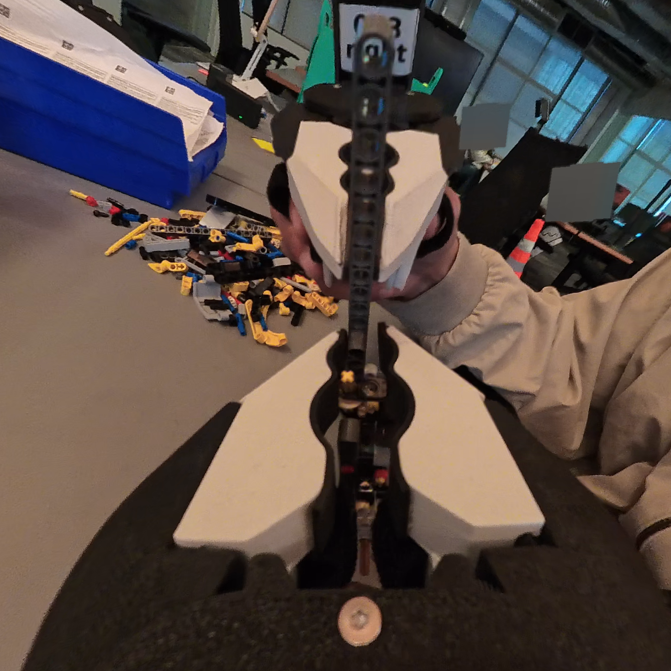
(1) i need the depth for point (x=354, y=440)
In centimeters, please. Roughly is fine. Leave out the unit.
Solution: 13
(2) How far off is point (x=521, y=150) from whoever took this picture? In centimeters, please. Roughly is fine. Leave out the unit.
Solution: 130
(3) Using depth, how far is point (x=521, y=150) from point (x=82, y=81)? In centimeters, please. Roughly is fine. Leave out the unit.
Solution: 135
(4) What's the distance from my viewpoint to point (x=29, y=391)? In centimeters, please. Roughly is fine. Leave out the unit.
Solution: 23
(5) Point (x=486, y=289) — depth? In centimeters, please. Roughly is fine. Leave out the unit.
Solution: 34
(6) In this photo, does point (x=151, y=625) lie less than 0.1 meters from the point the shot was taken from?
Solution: Yes.
